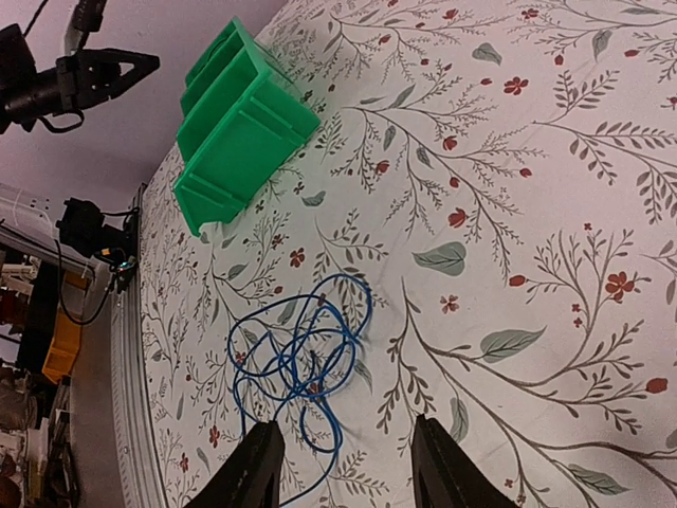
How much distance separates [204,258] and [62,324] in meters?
0.67

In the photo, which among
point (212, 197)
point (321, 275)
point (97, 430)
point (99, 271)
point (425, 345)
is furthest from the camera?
point (99, 271)

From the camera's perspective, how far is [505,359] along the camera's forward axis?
15.1 centimetres

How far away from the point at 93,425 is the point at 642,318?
0.74m

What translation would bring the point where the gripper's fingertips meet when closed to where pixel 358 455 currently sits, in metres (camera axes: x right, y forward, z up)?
(0.009, 0.087, -0.062)

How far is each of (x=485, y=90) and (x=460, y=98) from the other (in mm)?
19

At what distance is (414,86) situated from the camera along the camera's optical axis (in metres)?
0.26

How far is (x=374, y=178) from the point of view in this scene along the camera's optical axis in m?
0.25

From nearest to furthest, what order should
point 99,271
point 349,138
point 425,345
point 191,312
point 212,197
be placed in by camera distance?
point 425,345
point 349,138
point 212,197
point 191,312
point 99,271

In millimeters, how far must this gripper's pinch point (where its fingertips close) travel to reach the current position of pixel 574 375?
106

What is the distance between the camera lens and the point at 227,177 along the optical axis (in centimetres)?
32.7

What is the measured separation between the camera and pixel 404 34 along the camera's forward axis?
29.8 cm

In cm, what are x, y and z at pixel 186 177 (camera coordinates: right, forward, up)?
(-13.9, 30.3, 6.7)

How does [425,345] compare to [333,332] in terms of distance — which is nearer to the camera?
[425,345]

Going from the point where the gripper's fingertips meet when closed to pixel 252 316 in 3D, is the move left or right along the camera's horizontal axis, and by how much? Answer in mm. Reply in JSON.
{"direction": "left", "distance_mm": 73}

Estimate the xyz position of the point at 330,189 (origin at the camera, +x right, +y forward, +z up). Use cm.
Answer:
(-0.7, 28.0, 4.8)

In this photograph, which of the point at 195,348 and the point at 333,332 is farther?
the point at 195,348

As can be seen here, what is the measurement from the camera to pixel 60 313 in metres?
0.73

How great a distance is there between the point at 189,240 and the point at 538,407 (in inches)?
16.38

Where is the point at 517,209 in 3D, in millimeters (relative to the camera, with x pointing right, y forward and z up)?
(94, 173, 22)

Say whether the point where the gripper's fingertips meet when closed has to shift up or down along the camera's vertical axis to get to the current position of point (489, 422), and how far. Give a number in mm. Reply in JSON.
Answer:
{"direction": "down", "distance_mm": 26}

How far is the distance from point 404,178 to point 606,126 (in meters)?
0.13

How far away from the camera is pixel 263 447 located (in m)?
0.08

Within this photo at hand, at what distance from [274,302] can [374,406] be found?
0.401 feet

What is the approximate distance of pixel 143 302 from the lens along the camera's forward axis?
48.0 centimetres

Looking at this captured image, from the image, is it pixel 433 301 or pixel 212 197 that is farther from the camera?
pixel 212 197

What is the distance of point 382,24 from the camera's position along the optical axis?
0.33 m
